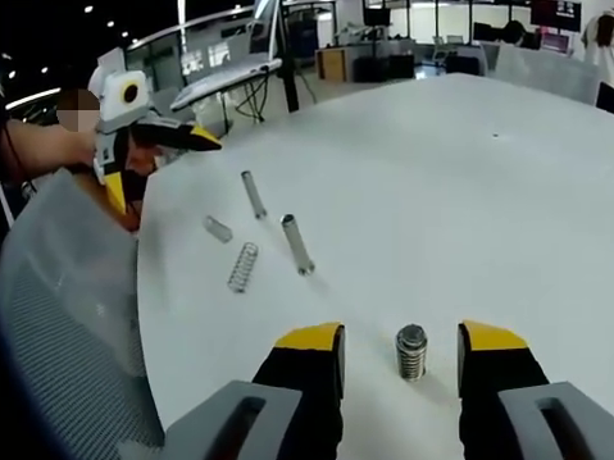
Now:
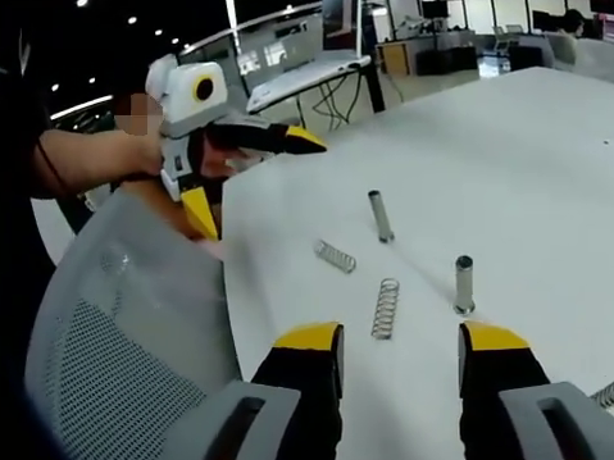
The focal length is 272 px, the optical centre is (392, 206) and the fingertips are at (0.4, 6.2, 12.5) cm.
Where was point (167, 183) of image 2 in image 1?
[97, 170]
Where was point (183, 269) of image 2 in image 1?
[109, 248]
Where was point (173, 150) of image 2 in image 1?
[103, 143]
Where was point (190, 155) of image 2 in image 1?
[115, 148]
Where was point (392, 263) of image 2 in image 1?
[264, 239]
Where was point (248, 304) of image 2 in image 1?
[151, 275]
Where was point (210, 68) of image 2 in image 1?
[137, 76]
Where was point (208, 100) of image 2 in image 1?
[132, 103]
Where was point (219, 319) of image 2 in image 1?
[130, 292]
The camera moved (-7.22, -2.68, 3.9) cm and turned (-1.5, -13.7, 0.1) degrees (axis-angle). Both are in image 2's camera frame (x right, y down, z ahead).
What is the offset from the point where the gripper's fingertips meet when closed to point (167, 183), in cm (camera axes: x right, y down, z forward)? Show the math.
Same point in image 1: (97, 170)
Lens distortion: too large to triangulate
Depth: about 17.2 cm
Right of the camera: about -19.2 cm
Down from the camera: about -1.9 cm
Offset = (right, down, depth) - fingertips = (-19.2, -1.9, 17.2) - (0.4, 6.2, 12.5) = (-19.6, -8.1, 4.7) cm
Between the fingers? no
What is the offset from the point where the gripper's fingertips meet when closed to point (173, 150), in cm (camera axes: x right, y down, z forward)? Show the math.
Same point in image 1: (103, 143)
Lens distortion: too large to triangulate
Depth: about 18.6 cm
Right of the camera: about -20.1 cm
Down from the camera: about -5.2 cm
Offset = (right, down, depth) - fingertips = (-20.1, -5.2, 18.6) - (0.4, 6.2, 12.5) = (-20.5, -11.4, 6.1) cm
Between the fingers? no
